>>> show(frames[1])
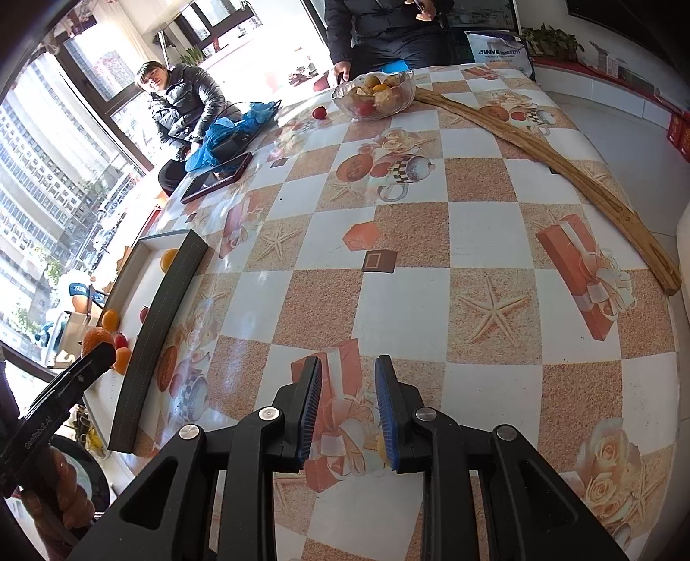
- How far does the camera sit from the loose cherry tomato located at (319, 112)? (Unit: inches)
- Estimated at 14.3 inches.
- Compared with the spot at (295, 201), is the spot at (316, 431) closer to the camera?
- Yes.
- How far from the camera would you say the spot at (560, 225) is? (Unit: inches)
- I'd say 6.0 inches.
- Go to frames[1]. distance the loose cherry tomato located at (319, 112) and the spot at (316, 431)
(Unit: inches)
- I'd say 17.4 inches.
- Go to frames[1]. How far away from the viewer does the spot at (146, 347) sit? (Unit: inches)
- The spot at (146, 347) sits about 9.0 inches away.
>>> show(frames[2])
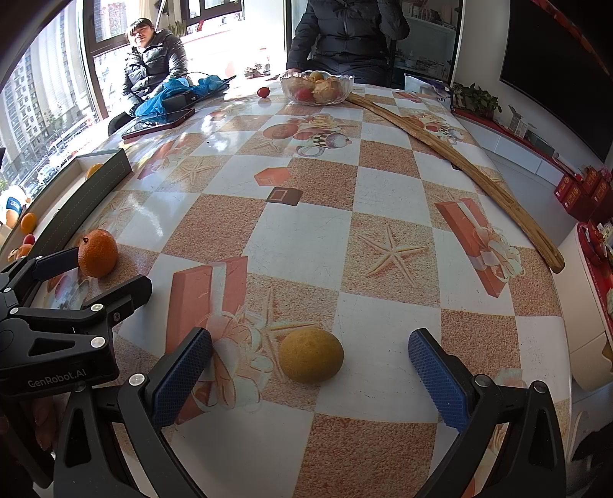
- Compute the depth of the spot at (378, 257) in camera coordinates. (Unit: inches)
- 5.6 inches or so.
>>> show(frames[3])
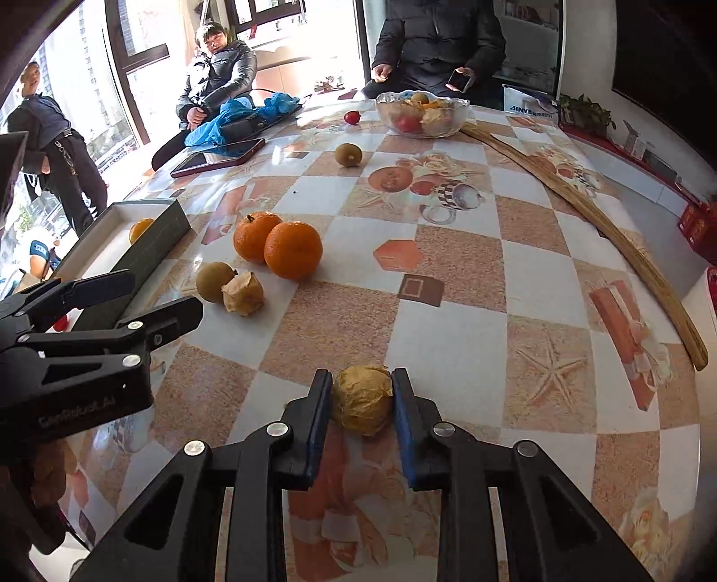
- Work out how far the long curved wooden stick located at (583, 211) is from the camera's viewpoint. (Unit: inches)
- Approximately 7.4 inches.
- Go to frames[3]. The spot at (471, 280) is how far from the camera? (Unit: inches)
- About 6.3 inches.
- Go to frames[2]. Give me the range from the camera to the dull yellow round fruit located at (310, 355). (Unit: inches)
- Its depth is about 3.5 inches.
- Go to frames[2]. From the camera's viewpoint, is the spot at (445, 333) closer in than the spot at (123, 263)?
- Yes.
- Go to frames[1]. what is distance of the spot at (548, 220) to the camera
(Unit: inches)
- It's 6.3 inches away.
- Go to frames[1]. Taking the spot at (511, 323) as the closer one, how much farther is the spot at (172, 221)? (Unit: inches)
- Depth difference is 10.4 inches.
